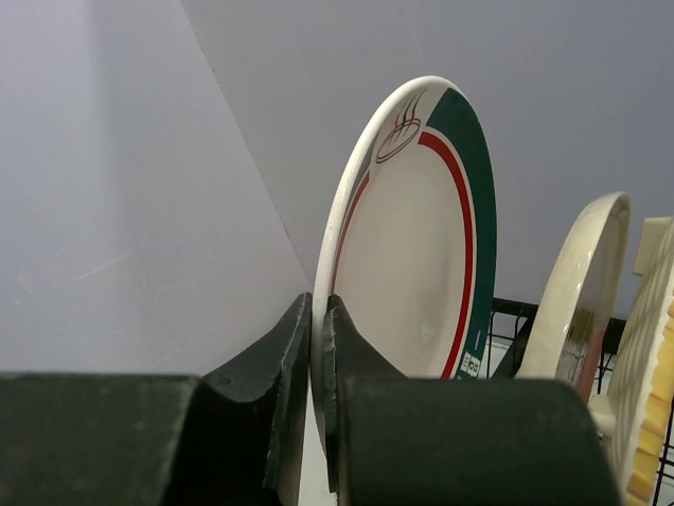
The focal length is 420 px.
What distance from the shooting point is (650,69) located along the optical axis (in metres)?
0.38

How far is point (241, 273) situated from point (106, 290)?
24.3 centimetres

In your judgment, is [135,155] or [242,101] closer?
[135,155]

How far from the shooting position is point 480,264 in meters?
0.27

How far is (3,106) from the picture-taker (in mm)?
524

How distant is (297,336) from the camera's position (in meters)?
0.11

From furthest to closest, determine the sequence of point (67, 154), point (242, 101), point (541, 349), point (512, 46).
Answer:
1. point (242, 101)
2. point (67, 154)
3. point (512, 46)
4. point (541, 349)

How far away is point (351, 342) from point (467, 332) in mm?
192

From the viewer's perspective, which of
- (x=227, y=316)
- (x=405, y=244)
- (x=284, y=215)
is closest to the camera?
(x=405, y=244)

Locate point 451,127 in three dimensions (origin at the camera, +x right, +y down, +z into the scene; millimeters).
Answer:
(59, -64, 213)

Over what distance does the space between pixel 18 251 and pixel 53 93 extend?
218mm

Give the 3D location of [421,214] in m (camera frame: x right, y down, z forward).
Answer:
(0.045, -0.021, 0.225)

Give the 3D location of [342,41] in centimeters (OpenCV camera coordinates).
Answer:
(0.8, -28.2, 55.7)

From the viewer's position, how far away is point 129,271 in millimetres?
655

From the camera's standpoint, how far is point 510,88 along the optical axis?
46.6cm

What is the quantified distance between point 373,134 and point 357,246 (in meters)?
0.05

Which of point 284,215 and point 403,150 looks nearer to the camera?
point 403,150

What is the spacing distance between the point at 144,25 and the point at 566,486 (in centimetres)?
77.4

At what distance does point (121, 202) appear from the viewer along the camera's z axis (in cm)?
63.6

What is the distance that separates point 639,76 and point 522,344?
365 millimetres

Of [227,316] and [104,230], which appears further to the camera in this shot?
[227,316]

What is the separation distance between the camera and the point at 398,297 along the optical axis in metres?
0.22

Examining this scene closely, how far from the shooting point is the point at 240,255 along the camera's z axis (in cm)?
80.2
